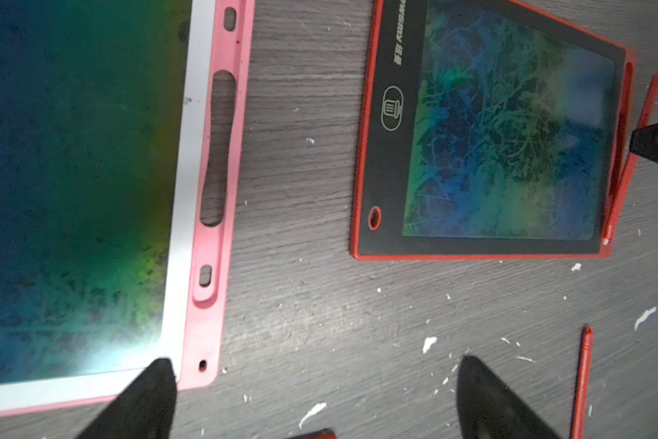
Aligning with the pink-framed tablet at pixel (10,28). Lateral correction? Vertical correction?

left 9.6 cm, up 7.7 cm

fingertips to the red stylus at pixel (588,331) under 10 cm? (Y/N)

N

Along the direction of approach, how far does the pink-framed tablet at pixel (10,28) lie ahead of the tips?

6.2 cm

